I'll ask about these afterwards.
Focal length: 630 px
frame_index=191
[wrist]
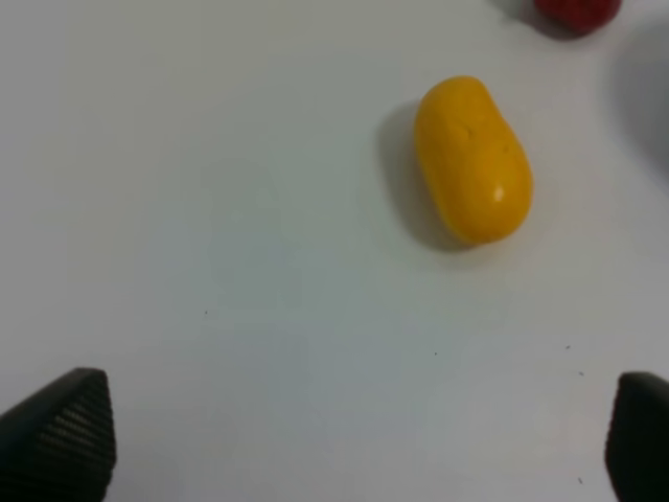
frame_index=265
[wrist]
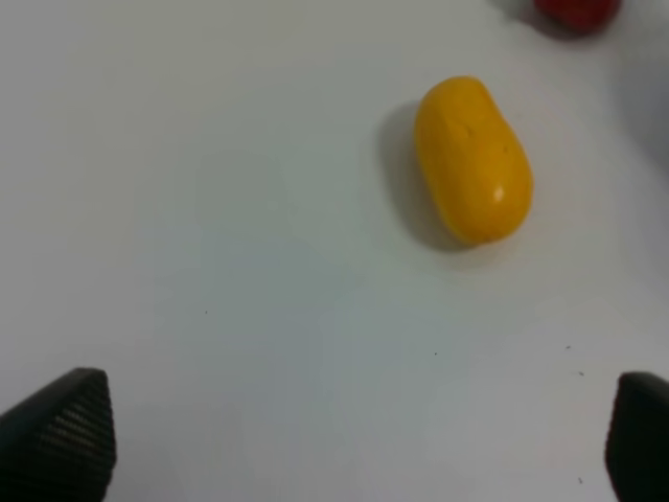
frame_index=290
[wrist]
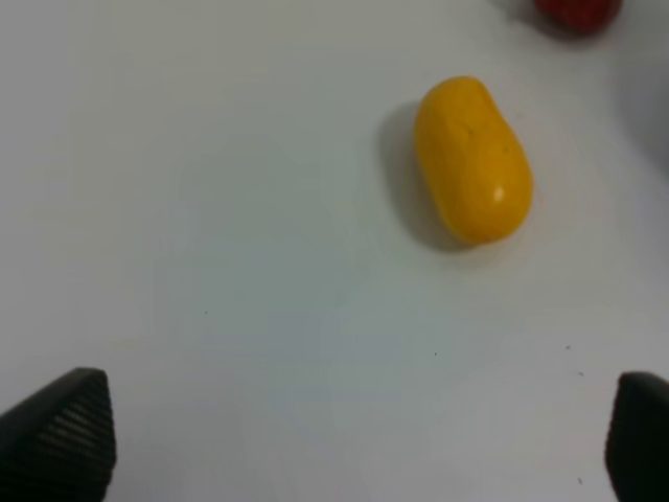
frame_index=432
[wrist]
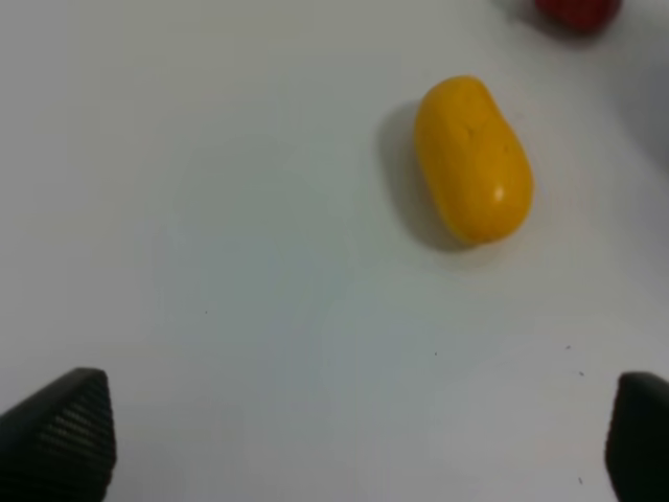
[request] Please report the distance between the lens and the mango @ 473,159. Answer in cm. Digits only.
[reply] 35.9
